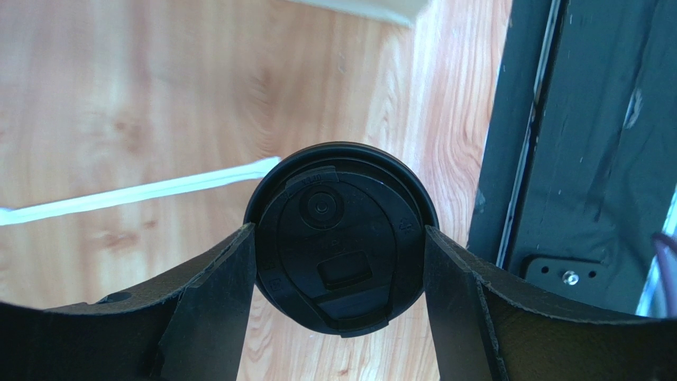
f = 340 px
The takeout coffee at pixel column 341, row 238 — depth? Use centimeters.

14.0

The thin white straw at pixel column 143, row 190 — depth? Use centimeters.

26.8

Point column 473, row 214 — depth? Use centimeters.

29.1

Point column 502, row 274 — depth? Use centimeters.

9.5

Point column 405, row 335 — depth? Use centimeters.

30.1

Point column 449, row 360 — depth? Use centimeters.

11.1

